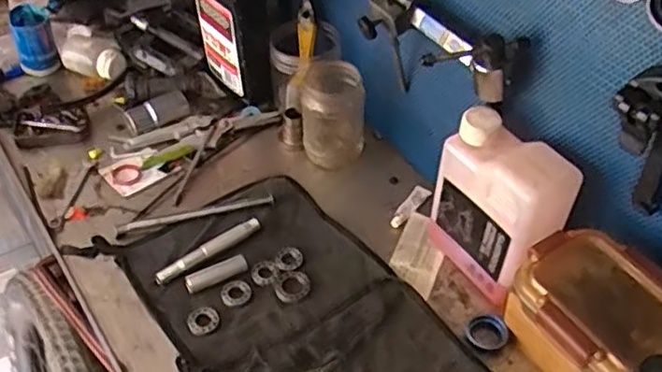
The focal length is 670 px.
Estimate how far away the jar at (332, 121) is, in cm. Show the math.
Edge pixels: (332, 60), (332, 169)
Actual size ≈ 13.4 cm
Size in pixels = 169 − 60 = 109 px
Distance from the camera = focal length × actual size / size in pixels = 670 × 13.4 / 109 = 82.4 cm
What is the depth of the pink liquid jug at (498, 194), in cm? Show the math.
Edge pixels: (548, 144), (456, 265)
Actual size ≈ 15.2 cm
Size in pixels = √((548 − 456)² + (265 − 144)²) = 152 px
Distance from the camera = focal length × actual size / size in pixels = 670 × 15.2 / 152 = 67.0 cm
